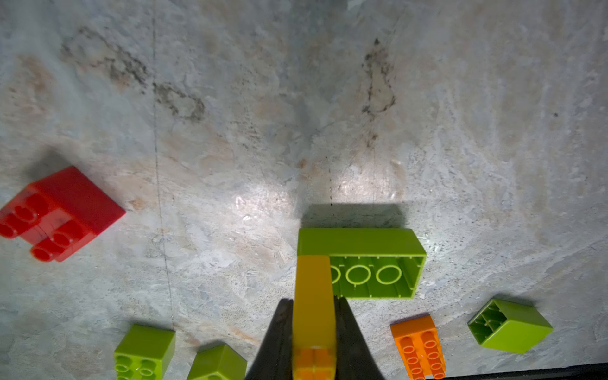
Does a tool sliding straight from the small lime green brick at (218,363) to the long lime green brick at (376,257) move toward the image's left edge?
=> no
If the camera may only move in a straight line, which of the small lime green brick at (218,363) or the yellow lego brick at (313,329) is the longer trip to bump?
=> the small lime green brick
Which piece, left or right, would the small lime green brick at (218,363) land in if the picture were sliced top to bottom at a point between the long lime green brick at (376,257) and the small lime green brick at (218,363)?
=> left
Scrolling through this picture from its upper end, which of the long lime green brick at (376,257) or the small lime green brick at (218,363) do you come across first?
=> the long lime green brick
If a sensor reports each object's distance from the lens in meters, which reading would be higher, the long lime green brick at (376,257) or the yellow lego brick at (313,329)?
=> the long lime green brick
With only the camera's flash as light, would the long lime green brick at (376,257) receive less flash light than the small lime green brick at (218,363)?
=> no
